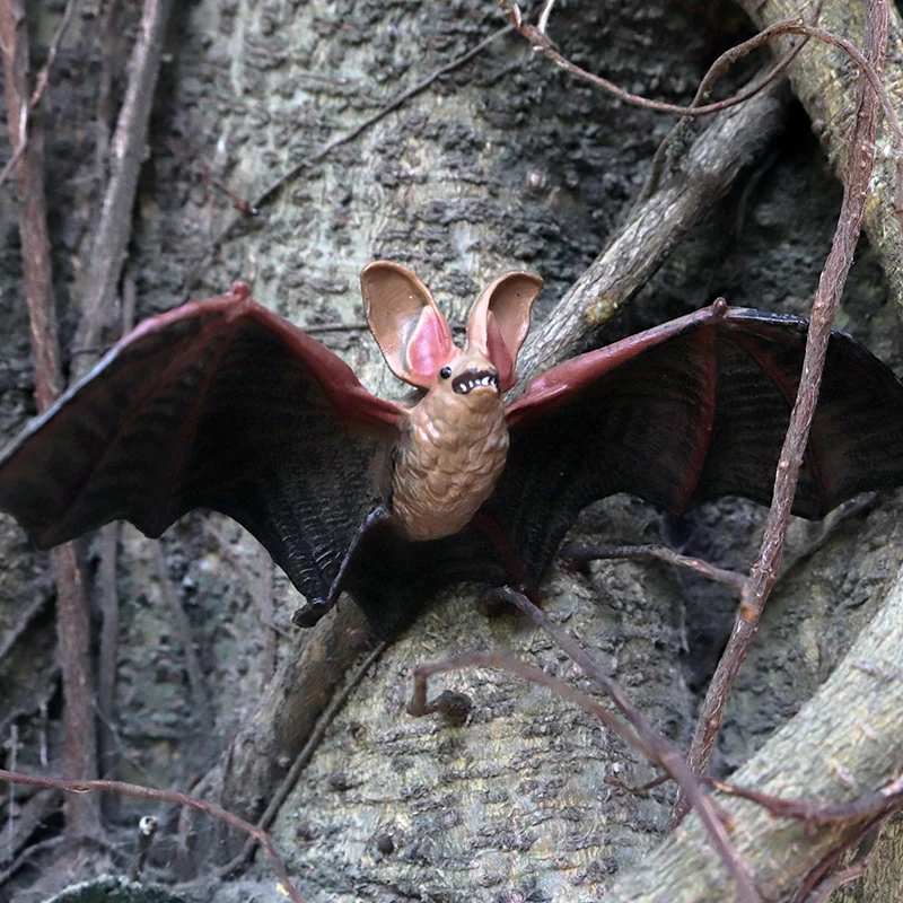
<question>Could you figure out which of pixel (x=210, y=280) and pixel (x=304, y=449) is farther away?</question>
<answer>pixel (x=210, y=280)</answer>
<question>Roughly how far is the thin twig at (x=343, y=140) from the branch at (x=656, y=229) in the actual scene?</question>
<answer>11.3 centimetres</answer>
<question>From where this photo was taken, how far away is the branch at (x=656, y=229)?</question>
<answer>57.5 centimetres</answer>
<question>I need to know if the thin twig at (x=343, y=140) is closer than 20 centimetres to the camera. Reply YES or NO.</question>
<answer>NO</answer>
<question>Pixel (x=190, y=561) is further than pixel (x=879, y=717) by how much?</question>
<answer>20.7 centimetres</answer>
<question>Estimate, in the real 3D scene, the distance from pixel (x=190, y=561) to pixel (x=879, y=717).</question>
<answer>28.6 centimetres</answer>
